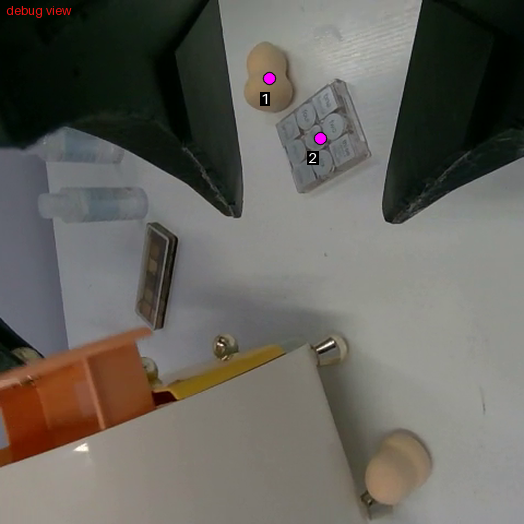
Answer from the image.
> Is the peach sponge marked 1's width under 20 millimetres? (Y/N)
N.
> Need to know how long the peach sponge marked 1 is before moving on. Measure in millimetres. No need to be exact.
53
